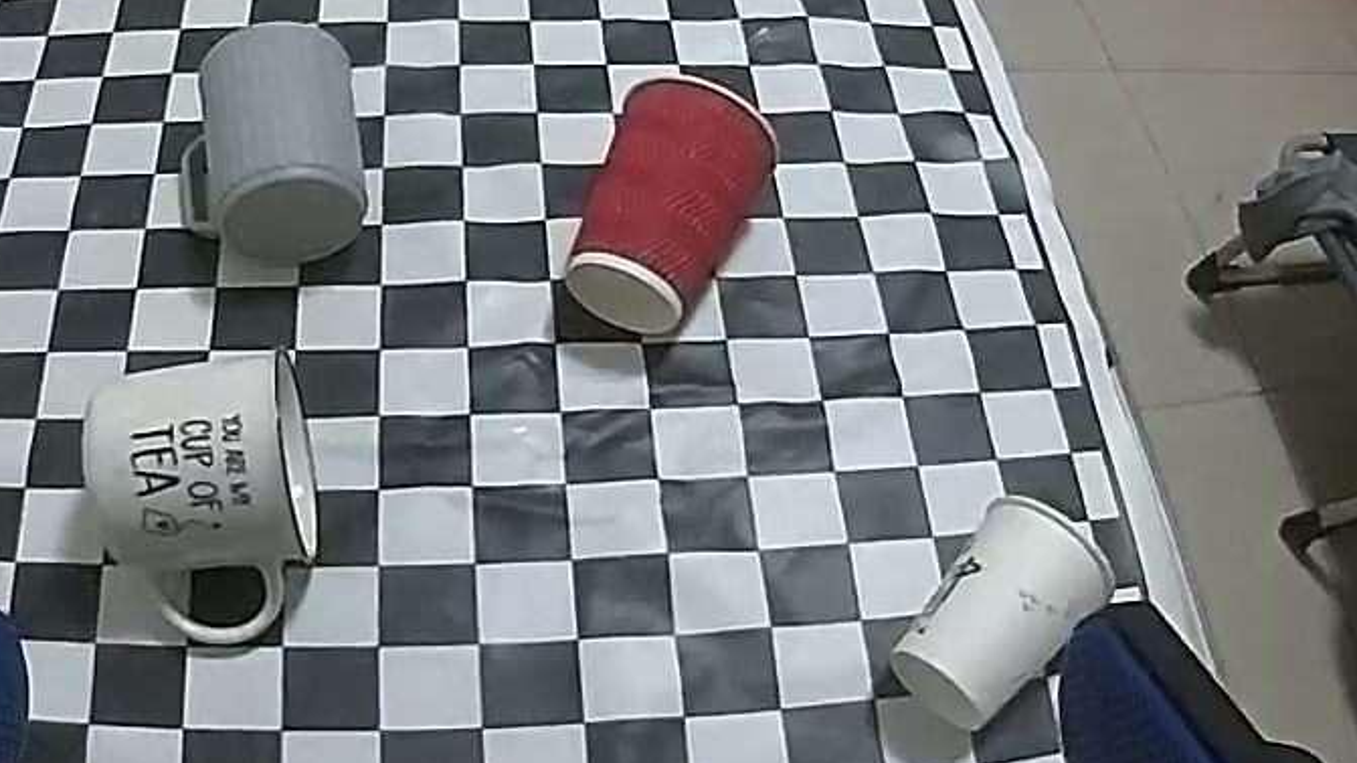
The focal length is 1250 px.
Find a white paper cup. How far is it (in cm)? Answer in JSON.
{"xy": [1000, 612], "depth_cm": 49.8}
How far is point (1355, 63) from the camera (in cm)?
192.8
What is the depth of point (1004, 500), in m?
0.541
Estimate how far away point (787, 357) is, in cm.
64.2
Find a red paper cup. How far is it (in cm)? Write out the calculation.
Position in the image: (670, 197)
Edge pixels: (613, 328), (720, 87)
Span in the image = √((720 − 613)² + (328 − 87)²) = 264 px
True span ≈ 13.4 cm
Depth = focal length × true span / span in the image = 1250 × 13.4 / 264 = 63.4 cm
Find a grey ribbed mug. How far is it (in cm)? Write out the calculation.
Position in the image: (282, 140)
Edge pixels: (260, 24), (283, 268)
Span in the image = √((283 − 260)² + (268 − 24)²) = 245 px
True span ≈ 13.1 cm
Depth = focal length × true span / span in the image = 1250 × 13.1 / 245 = 66.8 cm
